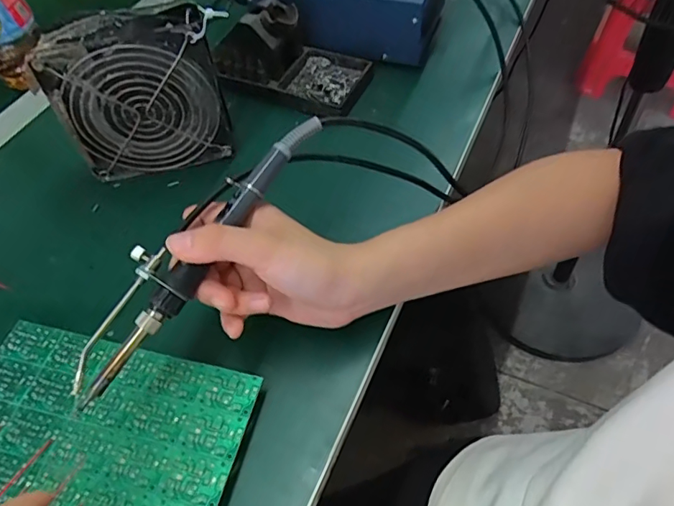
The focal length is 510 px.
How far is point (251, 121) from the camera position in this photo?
0.498 metres

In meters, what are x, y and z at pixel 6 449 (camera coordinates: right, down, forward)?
(-0.190, 0.113, 0.294)

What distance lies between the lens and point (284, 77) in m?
0.487

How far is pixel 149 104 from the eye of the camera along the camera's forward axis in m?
0.389

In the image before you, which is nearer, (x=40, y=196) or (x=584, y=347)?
(x=40, y=196)

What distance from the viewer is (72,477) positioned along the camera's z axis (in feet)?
0.930

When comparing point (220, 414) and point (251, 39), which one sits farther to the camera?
point (251, 39)

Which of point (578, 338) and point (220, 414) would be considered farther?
point (578, 338)

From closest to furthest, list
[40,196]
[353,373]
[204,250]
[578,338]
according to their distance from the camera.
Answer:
[204,250] < [353,373] < [40,196] < [578,338]

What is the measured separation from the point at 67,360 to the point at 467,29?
17.97 inches

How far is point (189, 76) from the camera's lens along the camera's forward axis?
0.380m

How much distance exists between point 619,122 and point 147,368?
85.7 centimetres

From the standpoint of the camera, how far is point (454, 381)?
102.2 cm

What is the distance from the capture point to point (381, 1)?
0.459m

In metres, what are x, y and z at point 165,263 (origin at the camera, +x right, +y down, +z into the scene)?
(-0.100, 0.006, 0.298)

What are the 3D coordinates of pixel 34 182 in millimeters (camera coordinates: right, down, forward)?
(-254, -59, 429)

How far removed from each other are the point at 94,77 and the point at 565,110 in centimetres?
148.6

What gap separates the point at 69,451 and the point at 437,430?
863 millimetres

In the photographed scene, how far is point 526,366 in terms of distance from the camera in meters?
1.107

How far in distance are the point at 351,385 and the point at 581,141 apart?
153.9 cm

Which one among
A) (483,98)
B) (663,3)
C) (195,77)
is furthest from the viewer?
(663,3)

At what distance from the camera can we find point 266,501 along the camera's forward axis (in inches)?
11.19

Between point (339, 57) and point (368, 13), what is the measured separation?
49 millimetres
